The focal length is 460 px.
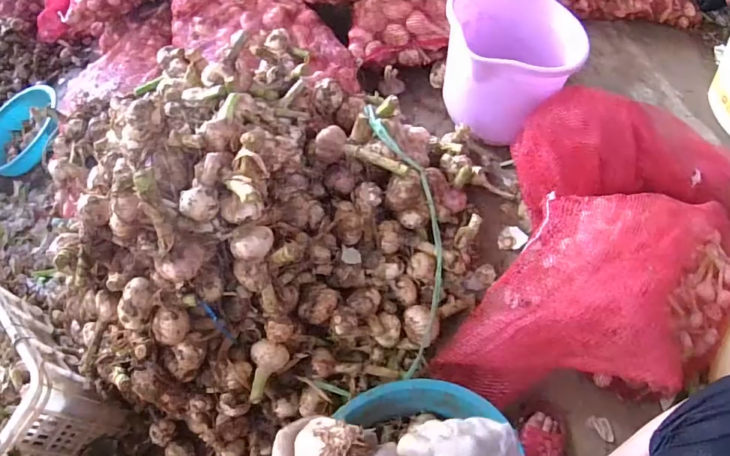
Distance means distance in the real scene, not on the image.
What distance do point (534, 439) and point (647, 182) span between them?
0.456 meters

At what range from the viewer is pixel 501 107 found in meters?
0.784

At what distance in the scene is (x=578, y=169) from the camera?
0.691 m

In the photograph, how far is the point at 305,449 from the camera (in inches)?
13.35

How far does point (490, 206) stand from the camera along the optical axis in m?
0.870

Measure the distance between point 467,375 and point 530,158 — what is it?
1.241ft

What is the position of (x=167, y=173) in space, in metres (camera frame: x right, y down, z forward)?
(-0.261, -0.077, 0.574)

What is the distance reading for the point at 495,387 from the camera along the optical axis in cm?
65.6

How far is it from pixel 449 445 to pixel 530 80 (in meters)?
0.632

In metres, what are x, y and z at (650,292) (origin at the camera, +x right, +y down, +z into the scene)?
(0.409, 0.079, 0.557)

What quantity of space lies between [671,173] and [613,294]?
0.947 feet

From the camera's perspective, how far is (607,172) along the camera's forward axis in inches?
26.80

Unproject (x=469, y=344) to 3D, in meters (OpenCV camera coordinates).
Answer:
(0.159, 0.169, 0.657)

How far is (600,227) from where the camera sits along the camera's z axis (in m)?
0.654

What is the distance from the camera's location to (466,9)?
2.724 ft

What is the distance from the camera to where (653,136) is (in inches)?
26.60
